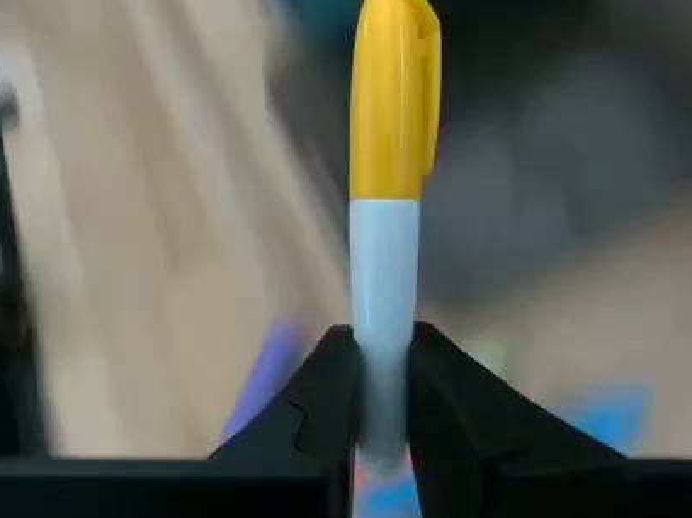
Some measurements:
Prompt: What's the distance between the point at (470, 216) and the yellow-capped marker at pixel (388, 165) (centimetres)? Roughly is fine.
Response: 21

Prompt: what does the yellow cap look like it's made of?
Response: plastic

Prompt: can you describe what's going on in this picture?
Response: a black gripper is holding up a marker with a yellow cap and a white body. behind it everything is blurry, with a light tan surface, a big dark grey shape, a purple stick-like thing and some bright blue patches.

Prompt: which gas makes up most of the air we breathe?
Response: nitrogen

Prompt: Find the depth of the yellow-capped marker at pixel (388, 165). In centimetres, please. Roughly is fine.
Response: 9

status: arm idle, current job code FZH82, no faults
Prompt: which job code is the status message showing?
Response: FZH82

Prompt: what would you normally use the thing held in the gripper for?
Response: writing or drawing

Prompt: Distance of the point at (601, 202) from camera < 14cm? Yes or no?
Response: no

